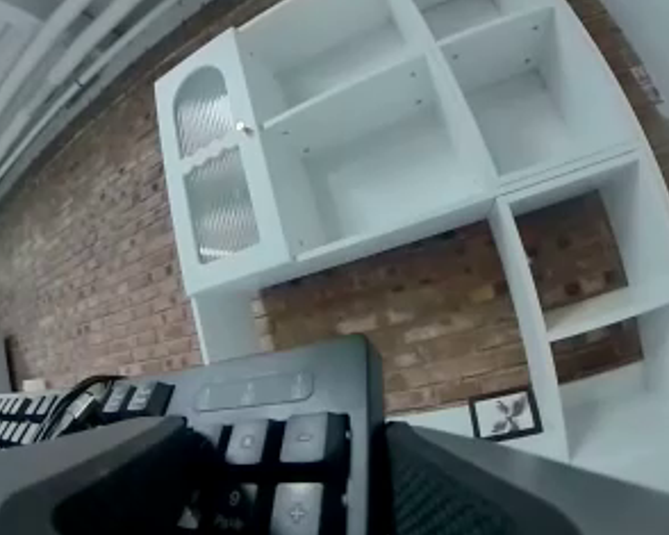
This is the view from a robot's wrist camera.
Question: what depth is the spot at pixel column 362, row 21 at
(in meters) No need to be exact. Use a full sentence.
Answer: In camera coordinates, the spot at pixel column 362, row 21 has a depth of 0.84 meters.

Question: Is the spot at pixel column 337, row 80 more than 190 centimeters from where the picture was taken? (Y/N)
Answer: N

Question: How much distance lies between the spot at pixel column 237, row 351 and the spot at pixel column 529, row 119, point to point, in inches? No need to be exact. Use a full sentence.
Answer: The real-world distance between the spot at pixel column 237, row 351 and the spot at pixel column 529, row 119 is approximately 37 inches.

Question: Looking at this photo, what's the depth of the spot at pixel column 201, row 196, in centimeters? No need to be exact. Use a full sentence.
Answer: Looking through the camera, the spot at pixel column 201, row 196 is about 78 centimeters away.

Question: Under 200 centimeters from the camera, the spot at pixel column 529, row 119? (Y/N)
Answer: Y

